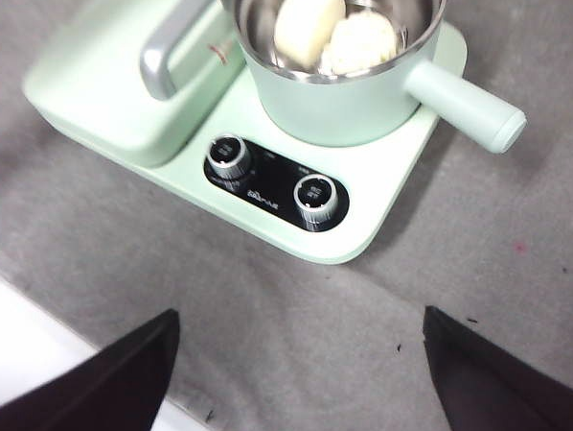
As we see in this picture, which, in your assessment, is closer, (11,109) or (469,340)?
(469,340)

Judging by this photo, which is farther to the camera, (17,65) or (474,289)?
(17,65)

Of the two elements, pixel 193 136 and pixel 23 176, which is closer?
pixel 193 136

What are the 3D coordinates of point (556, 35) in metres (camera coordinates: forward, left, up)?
(0.443, -0.281, 0.187)

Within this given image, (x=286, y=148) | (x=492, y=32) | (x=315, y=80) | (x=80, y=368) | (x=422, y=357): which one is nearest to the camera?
(x=80, y=368)

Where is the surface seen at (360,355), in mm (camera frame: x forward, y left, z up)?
(346, -60, -113)

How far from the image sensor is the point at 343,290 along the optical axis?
0.370 meters

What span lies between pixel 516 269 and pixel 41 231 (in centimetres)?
44.8

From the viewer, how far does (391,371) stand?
13.27 inches

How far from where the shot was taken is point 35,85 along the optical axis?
40.7 cm

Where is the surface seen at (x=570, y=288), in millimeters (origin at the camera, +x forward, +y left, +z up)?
(340, -228, -59)

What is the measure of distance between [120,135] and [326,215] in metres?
0.184

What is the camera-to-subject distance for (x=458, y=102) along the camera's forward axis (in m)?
0.289

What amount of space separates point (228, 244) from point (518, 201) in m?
0.264

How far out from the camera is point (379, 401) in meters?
0.329

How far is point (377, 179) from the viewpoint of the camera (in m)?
0.348

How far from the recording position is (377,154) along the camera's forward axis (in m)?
0.357

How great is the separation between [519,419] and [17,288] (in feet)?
1.506

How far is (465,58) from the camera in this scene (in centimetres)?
38.0

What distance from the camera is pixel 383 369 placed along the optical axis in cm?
33.9

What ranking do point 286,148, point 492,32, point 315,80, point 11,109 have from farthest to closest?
point 11,109 → point 492,32 → point 286,148 → point 315,80

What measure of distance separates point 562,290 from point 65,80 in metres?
0.463

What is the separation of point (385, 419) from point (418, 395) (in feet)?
0.102
